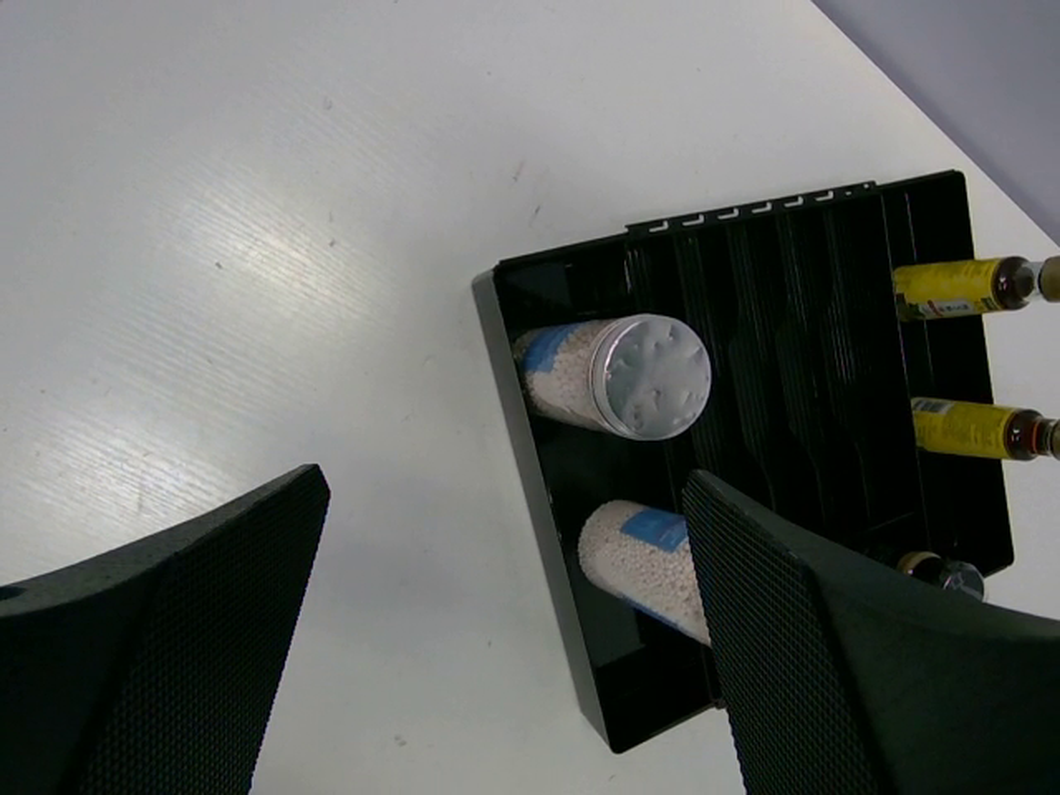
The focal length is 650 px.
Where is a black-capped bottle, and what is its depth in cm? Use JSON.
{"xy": [933, 290], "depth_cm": 46.5}
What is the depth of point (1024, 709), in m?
0.051
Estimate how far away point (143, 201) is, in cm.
35.5
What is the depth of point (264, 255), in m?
0.376
